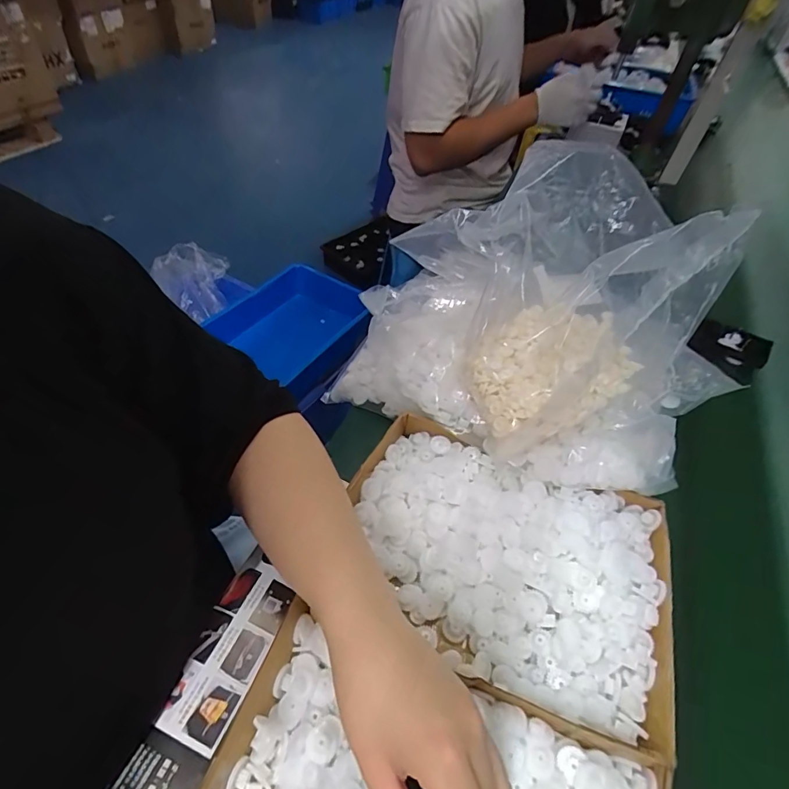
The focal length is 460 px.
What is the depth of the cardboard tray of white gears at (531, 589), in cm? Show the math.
Opposite edges: (349, 494), (671, 609)
Real span ≈ 29.9 cm
Span in the image = √((671 − 349)² + (609 − 494)²) = 342 px
Distance from the camera = focal length × real span / span in the image = 460 × 29.9 / 342 = 40.2 cm
